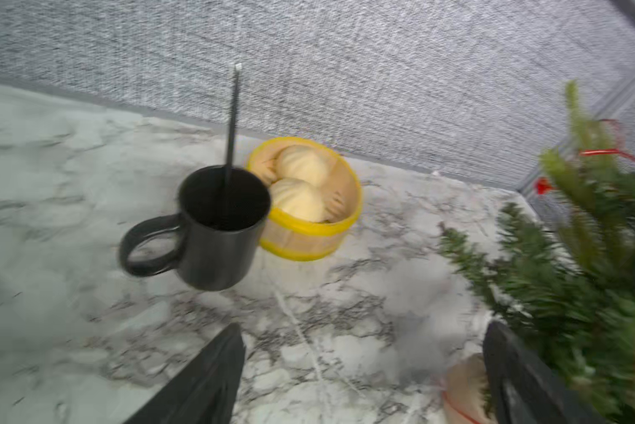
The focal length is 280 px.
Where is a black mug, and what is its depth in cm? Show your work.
Location: (224, 256)
Edge pixels: (183, 280), (207, 167)
Apparent span = √((207 − 183)² + (280 − 167)²) = 116 px
Real span ≈ 10.6 cm
Depth = focal length × real span / apparent span = 280 × 10.6 / 116 = 25.6 cm
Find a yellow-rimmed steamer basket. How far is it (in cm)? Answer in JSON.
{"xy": [294, 238], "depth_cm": 33.3}
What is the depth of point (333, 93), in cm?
52.8
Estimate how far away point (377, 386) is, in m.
0.300
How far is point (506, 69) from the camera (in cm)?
60.2
